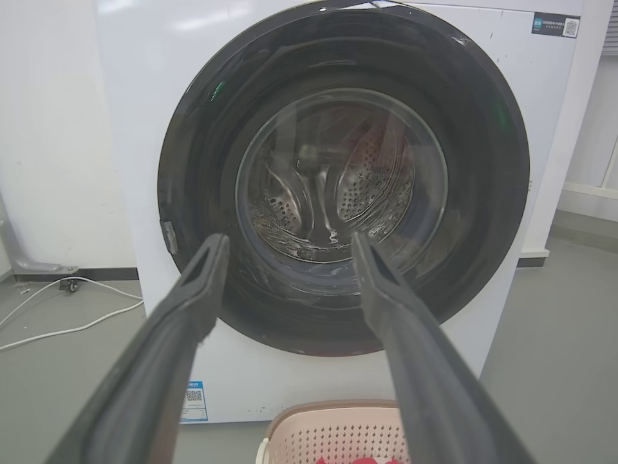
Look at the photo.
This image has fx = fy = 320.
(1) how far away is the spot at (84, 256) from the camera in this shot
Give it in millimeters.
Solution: 1079
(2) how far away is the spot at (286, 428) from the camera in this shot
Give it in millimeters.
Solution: 516
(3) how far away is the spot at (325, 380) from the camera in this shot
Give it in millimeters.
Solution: 597
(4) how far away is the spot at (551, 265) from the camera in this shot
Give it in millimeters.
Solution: 1288
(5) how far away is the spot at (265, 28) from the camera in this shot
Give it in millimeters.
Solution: 334
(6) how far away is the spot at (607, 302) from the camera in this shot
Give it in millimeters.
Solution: 1066
